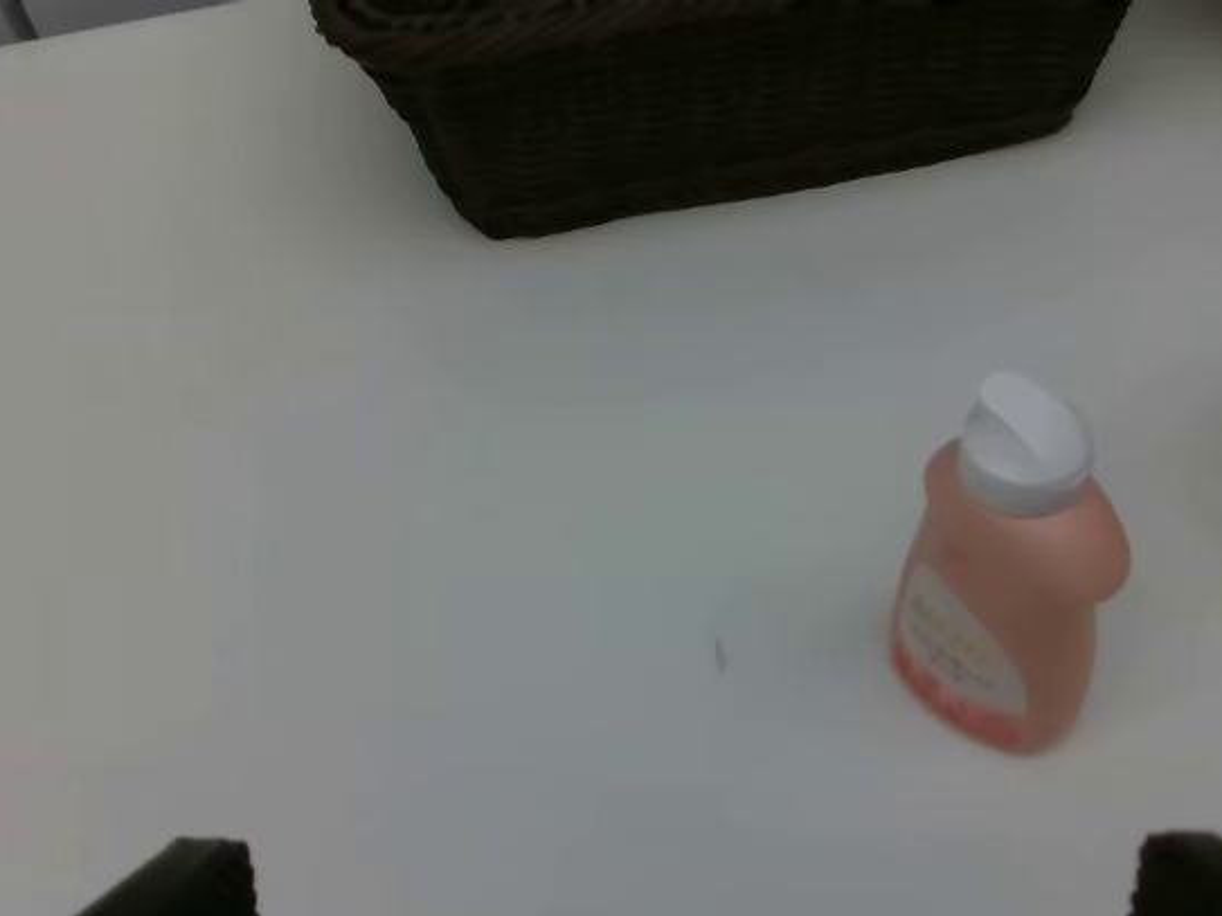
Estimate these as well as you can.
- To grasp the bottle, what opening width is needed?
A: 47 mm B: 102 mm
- A: 47 mm
